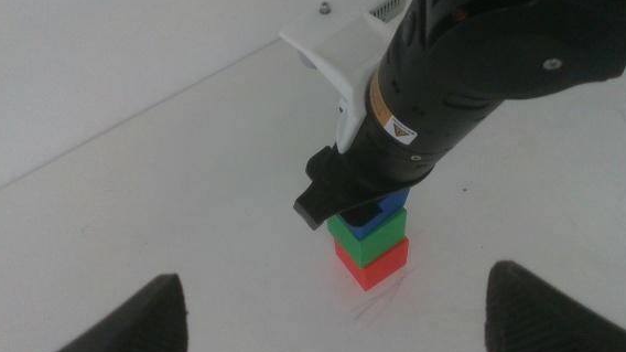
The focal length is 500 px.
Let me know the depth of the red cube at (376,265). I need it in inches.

It's roughly 17.4 in from the lens.

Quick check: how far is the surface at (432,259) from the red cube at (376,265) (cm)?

Around 7.9 cm, point to point.

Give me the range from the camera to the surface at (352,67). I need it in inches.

10.4 in from the camera.

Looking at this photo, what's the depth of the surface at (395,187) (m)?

About 0.290 m.

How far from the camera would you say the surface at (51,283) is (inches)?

Estimated at 21.2 in.

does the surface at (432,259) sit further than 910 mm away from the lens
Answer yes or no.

No

